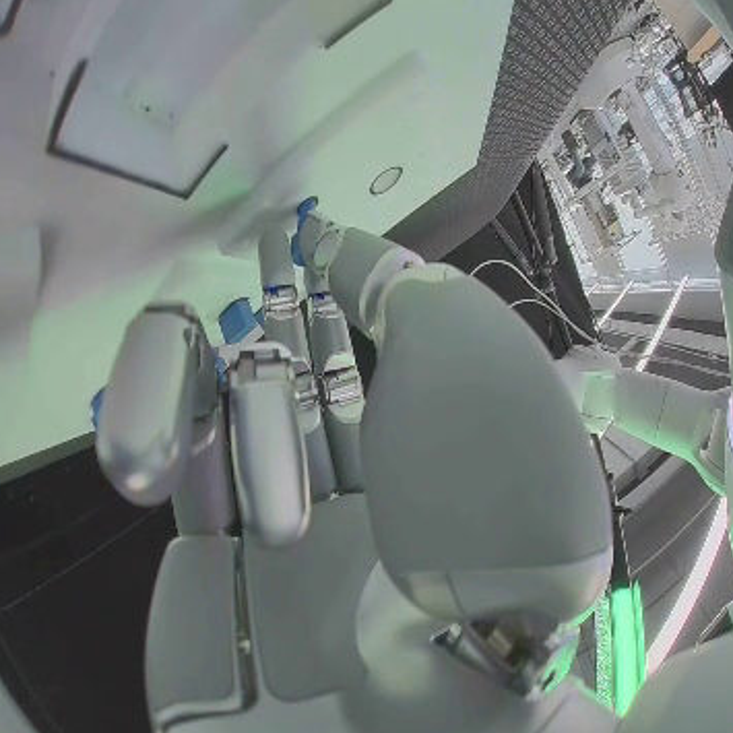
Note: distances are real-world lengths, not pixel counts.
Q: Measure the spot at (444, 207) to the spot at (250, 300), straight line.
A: Roughly 23.4 centimetres.
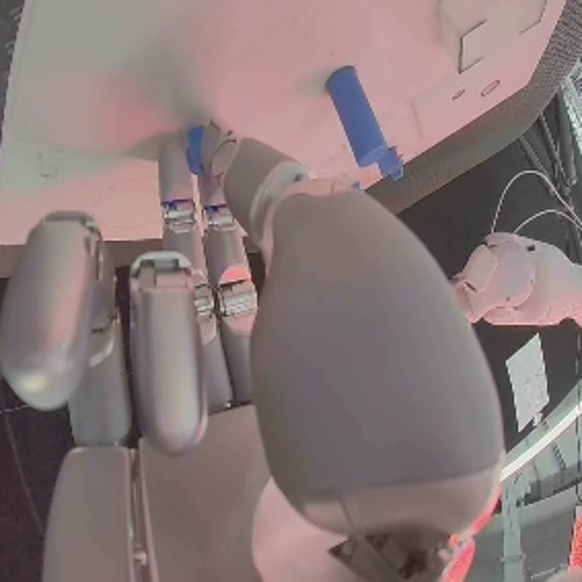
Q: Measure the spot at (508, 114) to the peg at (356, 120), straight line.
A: Roughly 42.7 centimetres.
